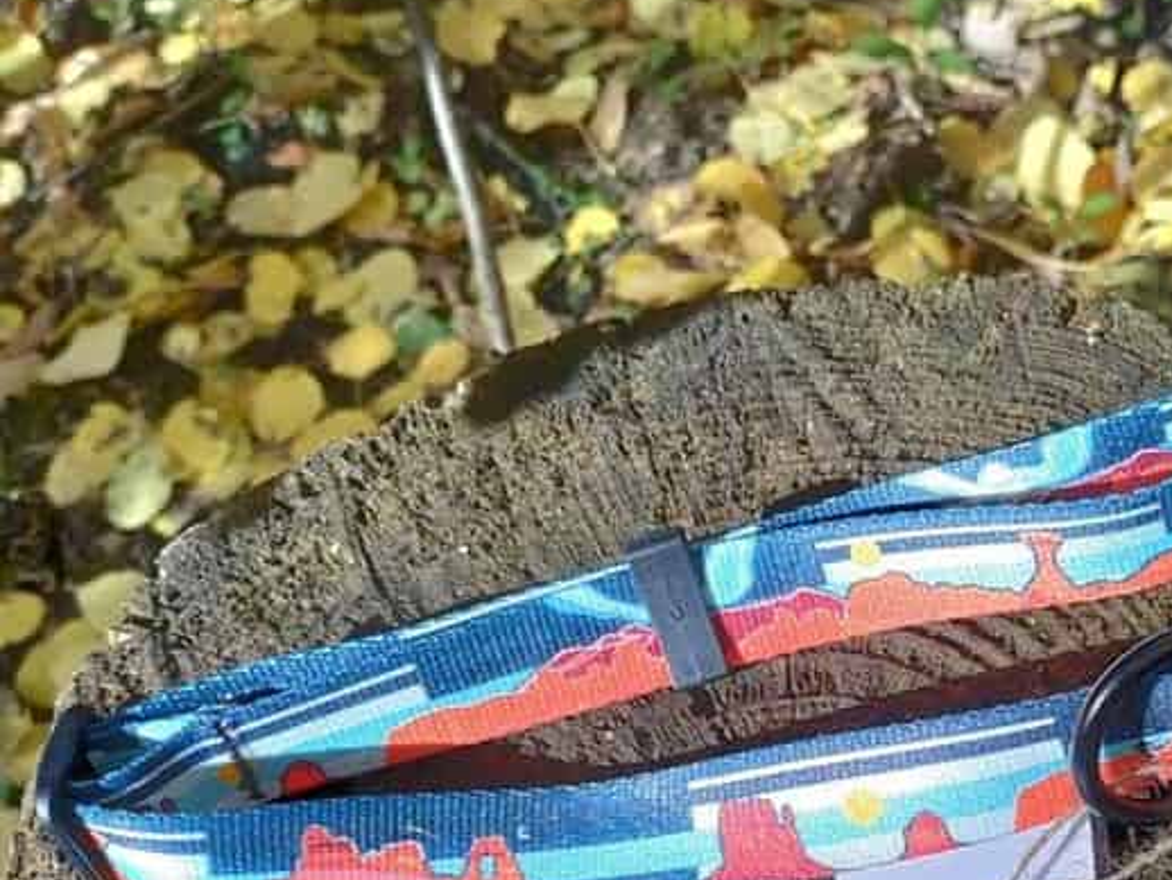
The metal d-ring appears at a camera distance of 55 centimeters.
The blue collar webbing at (765, 593) appears at a camera distance of 59 centimeters.
The spot at (847, 704) appears at a camera distance of 58 centimeters.
The spot at (820, 618) appears at a camera distance of 60 centimeters.
The spot at (992, 349) appears at a camera distance of 63 centimeters.
